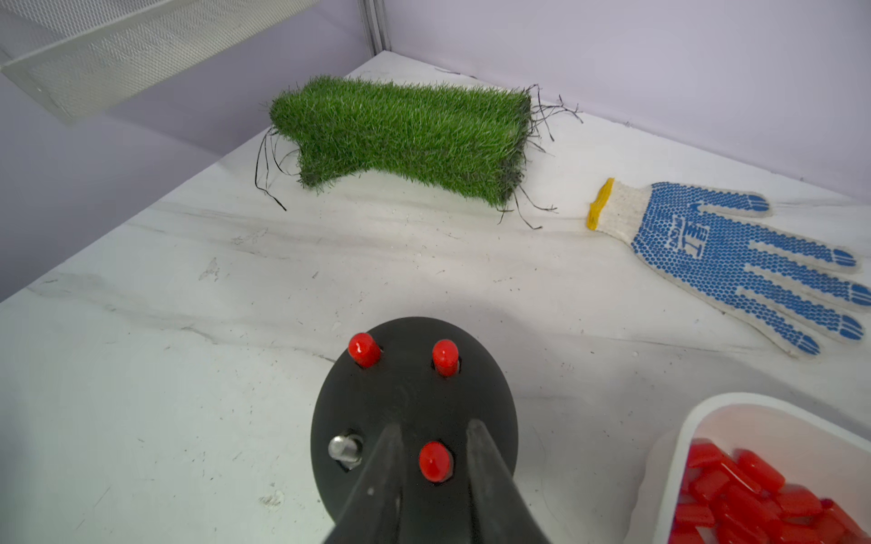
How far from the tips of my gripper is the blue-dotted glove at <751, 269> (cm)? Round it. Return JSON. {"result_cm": 34}
